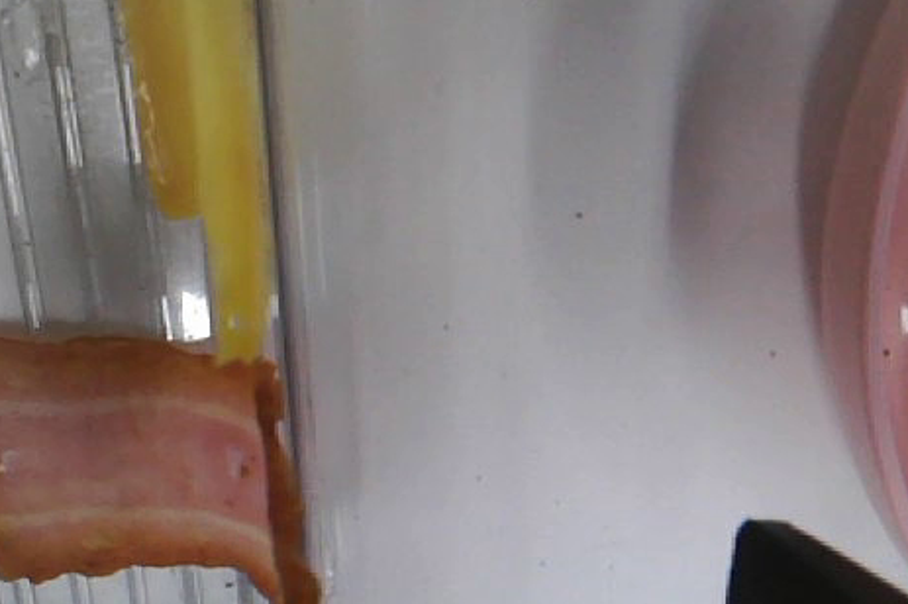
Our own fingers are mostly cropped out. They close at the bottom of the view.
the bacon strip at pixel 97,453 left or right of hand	Left.
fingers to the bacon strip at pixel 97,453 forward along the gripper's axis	5.9 centimetres.
